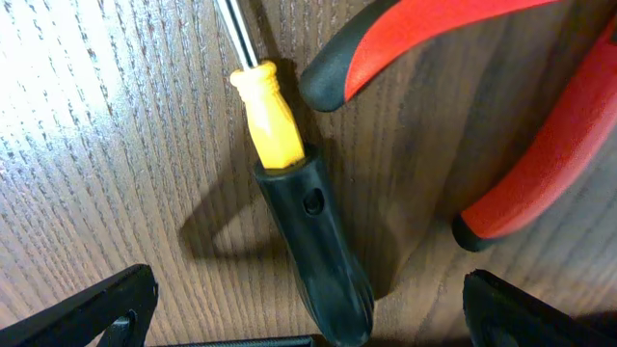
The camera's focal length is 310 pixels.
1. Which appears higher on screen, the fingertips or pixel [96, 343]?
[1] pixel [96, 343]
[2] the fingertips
[2] the fingertips
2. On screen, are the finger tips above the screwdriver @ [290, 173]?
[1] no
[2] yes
[1] no
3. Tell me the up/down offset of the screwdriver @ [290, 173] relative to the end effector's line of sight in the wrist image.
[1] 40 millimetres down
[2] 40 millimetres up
[2] 40 millimetres up
